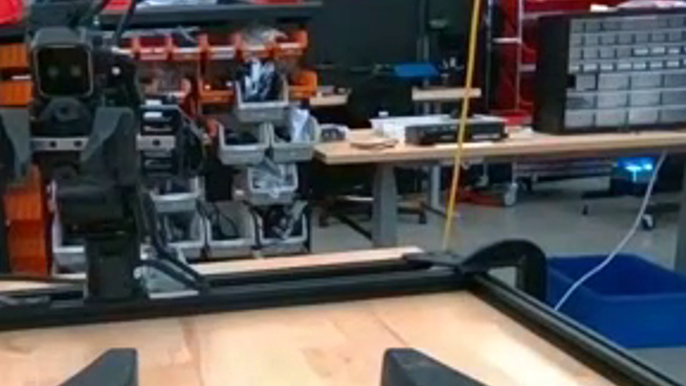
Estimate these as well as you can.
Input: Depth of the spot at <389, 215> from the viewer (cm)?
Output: ~282.6 centimetres
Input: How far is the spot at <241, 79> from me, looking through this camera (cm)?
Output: ~235.1 centimetres
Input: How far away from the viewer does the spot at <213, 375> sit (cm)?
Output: ~60.4 centimetres
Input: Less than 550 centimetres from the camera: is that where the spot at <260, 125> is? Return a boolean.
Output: true
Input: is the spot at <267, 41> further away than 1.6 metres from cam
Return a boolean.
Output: true
